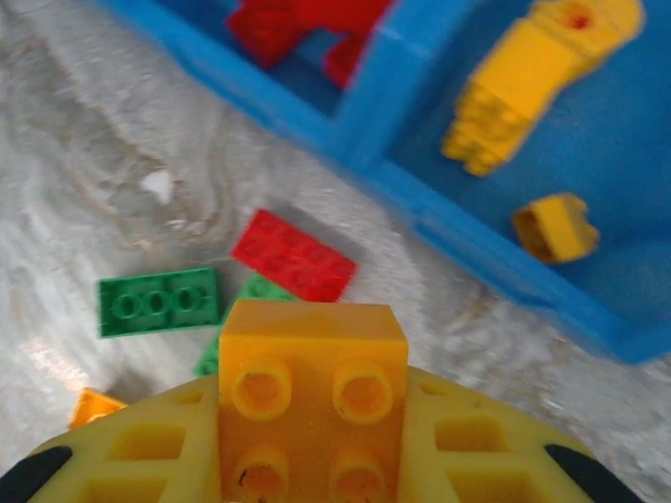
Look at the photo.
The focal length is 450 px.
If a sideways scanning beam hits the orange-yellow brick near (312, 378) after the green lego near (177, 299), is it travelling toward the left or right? Right.
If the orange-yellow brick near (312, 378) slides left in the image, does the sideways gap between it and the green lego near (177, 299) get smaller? Yes.
